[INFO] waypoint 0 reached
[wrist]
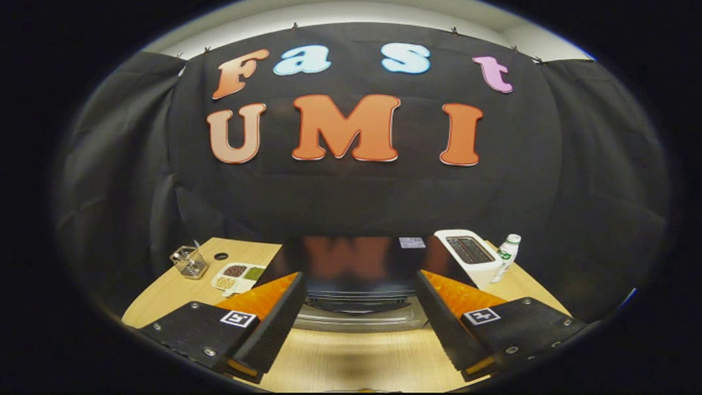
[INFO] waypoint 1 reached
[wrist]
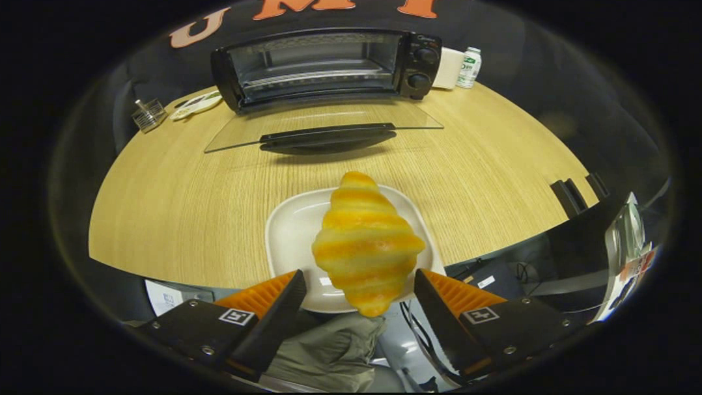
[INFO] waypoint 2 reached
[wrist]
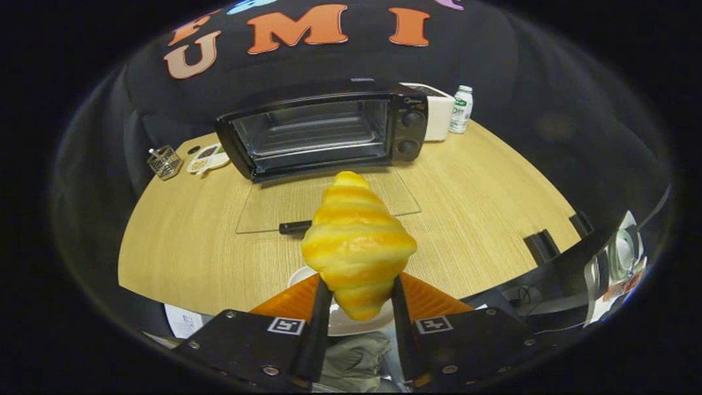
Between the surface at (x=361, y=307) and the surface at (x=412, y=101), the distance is 34 cm.
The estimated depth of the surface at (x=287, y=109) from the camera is 31 cm.
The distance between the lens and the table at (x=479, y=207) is 35 cm.
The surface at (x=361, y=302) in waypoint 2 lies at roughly 11 cm from the camera.
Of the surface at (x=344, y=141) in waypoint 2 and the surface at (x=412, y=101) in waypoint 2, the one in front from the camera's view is the surface at (x=412, y=101) in waypoint 2.
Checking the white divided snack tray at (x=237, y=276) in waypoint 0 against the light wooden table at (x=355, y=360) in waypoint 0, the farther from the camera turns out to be the white divided snack tray.
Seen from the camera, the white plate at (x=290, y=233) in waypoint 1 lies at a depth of 20 cm.
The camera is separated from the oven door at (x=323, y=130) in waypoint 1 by 21 cm.
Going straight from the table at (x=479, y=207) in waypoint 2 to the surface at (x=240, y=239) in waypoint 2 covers 44 cm.
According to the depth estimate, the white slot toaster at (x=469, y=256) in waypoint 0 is 42 cm from the camera.
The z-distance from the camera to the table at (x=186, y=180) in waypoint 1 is 24 cm.
